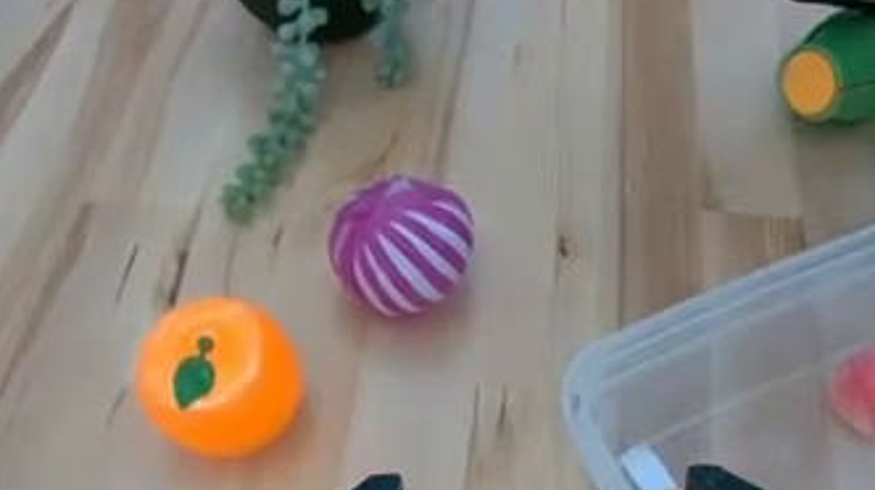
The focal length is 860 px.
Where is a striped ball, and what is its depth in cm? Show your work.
Pixel: (404, 230)
Edges: (352, 294), (453, 193)
Apparent size = √((453 - 352)² + (294 - 193)²) = 143 px
Actual size ≈ 5.2 cm
Depth = focal length × actual size / apparent size = 860 × 5.2 / 143 = 31.3 cm
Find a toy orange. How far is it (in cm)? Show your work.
Pixel: (217, 362)
Edges: (162, 320), (275, 433)
Apparent size = √((275 - 162)² + (433 - 320)²) = 160 px
Actual size ≈ 5.2 cm
Depth = focal length × actual size / apparent size = 860 × 5.2 / 160 = 27.9 cm
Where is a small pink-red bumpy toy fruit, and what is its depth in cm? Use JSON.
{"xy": [871, 385], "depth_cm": 30.6}
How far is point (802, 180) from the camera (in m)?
0.379
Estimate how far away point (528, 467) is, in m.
0.305
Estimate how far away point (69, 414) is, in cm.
31.1
